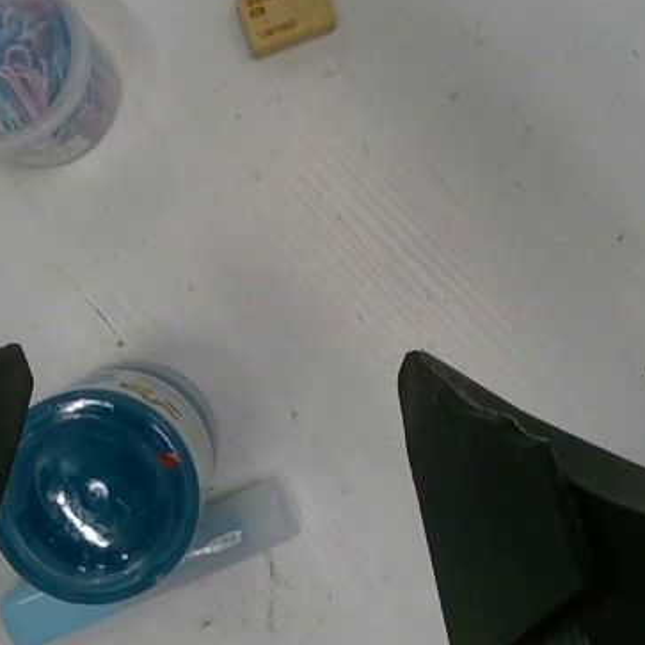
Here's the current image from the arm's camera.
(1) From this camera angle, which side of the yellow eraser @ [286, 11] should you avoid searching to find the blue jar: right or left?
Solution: right
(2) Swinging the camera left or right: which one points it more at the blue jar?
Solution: left
